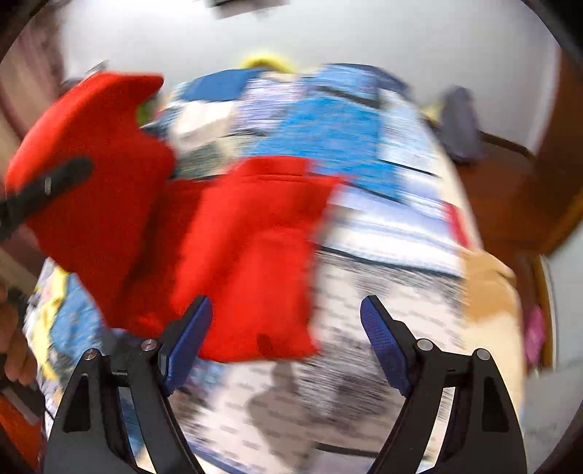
Tell me the distance from the camera to the surface at (335,360).
approx. 19.2 cm
Estimate how far from the lens the surface at (397,360) is.
approx. 6.7 cm
Do you see a bed anywhere?
yes
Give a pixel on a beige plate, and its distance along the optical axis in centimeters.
no beige plate visible
